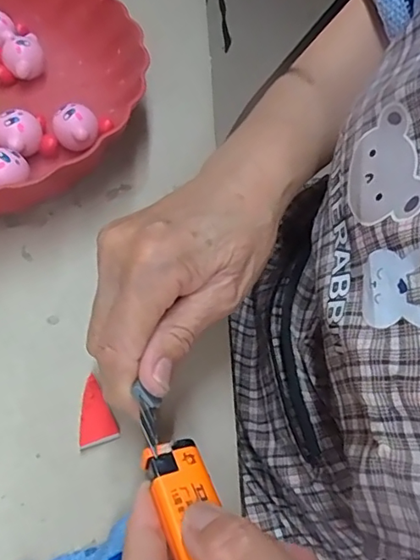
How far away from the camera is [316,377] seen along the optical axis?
0.302 m

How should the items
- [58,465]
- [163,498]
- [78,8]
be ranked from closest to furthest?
[163,498], [58,465], [78,8]

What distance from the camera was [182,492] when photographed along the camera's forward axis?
194 millimetres

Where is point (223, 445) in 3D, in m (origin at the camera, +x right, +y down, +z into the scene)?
(0.007, 0.083, 0.259)

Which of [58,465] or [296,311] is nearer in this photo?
[58,465]

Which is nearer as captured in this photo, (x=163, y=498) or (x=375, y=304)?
(x=163, y=498)

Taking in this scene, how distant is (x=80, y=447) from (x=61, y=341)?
6.0 centimetres

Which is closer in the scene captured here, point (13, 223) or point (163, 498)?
point (163, 498)

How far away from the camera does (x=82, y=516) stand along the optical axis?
0.764 feet

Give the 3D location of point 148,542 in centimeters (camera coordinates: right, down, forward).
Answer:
(-2.2, 9.3, 18.2)

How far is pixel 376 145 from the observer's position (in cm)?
22.6

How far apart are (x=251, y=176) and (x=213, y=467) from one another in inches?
5.66

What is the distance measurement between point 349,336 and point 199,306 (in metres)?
0.066

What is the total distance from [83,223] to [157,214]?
104mm

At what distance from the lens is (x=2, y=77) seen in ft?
1.254

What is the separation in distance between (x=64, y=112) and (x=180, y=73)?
0.459 feet

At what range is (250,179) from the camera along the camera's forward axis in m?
0.259

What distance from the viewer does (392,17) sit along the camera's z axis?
1.028ft

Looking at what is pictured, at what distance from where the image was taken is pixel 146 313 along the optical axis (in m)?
0.214

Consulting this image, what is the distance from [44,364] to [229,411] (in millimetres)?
100

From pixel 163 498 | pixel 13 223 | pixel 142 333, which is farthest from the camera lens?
pixel 13 223

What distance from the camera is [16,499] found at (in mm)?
233

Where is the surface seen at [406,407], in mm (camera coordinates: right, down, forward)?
(73, 47, 193)
